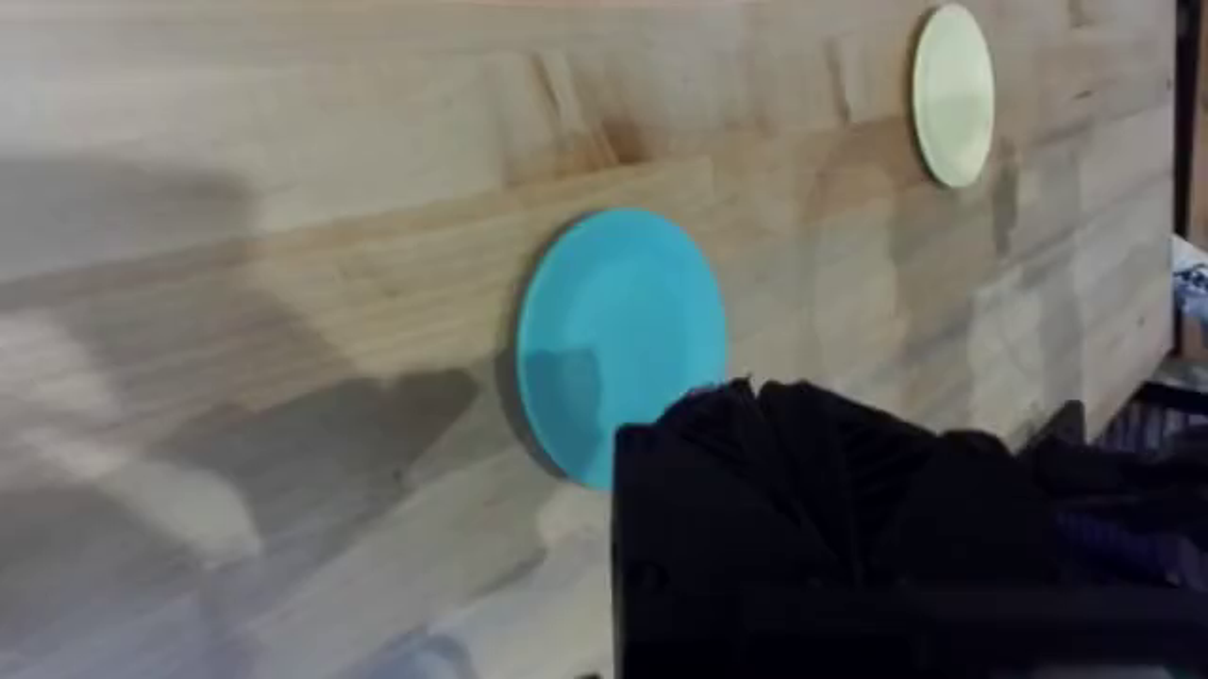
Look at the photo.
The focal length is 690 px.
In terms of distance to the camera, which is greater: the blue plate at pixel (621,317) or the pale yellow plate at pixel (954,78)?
pale yellow plate
